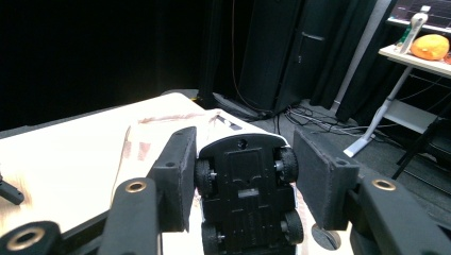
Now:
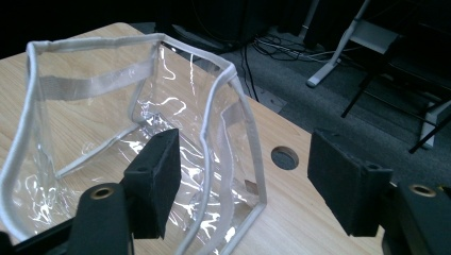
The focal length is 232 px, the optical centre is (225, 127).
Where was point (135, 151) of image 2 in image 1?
hidden
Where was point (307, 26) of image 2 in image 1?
[339, 101]
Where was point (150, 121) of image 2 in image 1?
hidden
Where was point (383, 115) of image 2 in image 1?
[429, 198]
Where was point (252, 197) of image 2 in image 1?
out of view
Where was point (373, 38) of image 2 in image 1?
[409, 117]
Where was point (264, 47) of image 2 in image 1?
[296, 117]
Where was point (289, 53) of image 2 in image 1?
[321, 125]
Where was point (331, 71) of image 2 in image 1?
[365, 146]
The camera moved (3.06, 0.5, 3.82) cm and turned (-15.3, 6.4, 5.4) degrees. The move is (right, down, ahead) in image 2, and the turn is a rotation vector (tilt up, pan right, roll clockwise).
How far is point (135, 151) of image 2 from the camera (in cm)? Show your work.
Same point in image 1: hidden, so can't triangulate
Depth by eye ~ 36.0 cm
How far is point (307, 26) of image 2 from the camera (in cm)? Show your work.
Same point in image 1: (339, 101)
Lens distortion: small
Without the rotation = (339, 101) rotated by (15.3, -6.4, -5.4) degrees = (309, 28)
Shift in x = 309 - 307 = 2 px, too small to triangulate
Depth by eye ~ 196.0 cm
